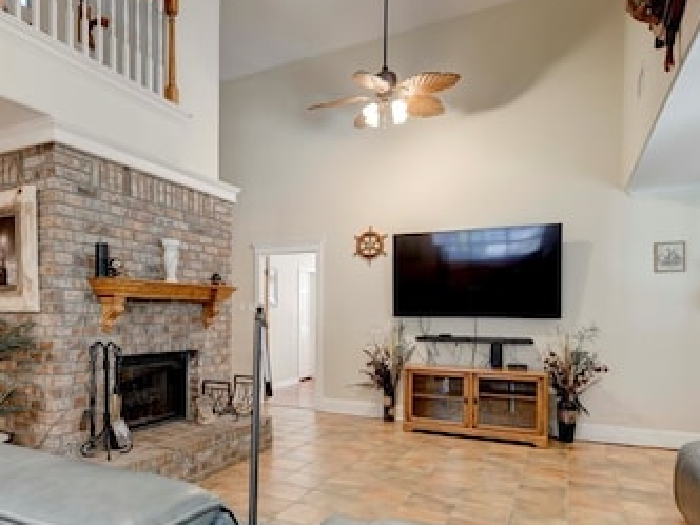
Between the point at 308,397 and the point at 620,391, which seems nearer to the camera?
the point at 620,391

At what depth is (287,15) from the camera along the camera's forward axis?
6220 mm

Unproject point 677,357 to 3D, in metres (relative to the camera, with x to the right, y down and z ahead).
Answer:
(2.79, 0.89, 5.41)

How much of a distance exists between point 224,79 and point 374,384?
14.7 ft

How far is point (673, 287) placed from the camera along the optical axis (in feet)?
18.0

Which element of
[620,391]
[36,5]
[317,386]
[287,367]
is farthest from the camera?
[287,367]

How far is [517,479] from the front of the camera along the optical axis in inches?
161

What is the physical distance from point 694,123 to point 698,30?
1389 millimetres

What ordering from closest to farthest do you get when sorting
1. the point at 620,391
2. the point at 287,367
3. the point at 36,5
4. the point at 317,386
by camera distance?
the point at 36,5 < the point at 620,391 < the point at 317,386 < the point at 287,367

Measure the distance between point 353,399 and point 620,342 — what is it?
105 inches

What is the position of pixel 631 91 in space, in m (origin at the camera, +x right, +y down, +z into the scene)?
(2.17, -1.33, 5.15)

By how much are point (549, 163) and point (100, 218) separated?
4.36 m

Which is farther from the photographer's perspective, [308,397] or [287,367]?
[287,367]

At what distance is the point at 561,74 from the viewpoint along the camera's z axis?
19.5 ft

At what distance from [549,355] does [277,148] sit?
3.91 metres

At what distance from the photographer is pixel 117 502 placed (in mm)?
863

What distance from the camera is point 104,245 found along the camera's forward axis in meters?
3.36

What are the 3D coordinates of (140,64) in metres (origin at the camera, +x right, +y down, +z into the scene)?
(-1.60, -1.48, 3.95)

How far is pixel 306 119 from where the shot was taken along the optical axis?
22.4 ft

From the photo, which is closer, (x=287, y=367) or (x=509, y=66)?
(x=509, y=66)

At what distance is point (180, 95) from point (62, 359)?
245cm

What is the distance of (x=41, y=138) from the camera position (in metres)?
3.08

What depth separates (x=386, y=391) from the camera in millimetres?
5967
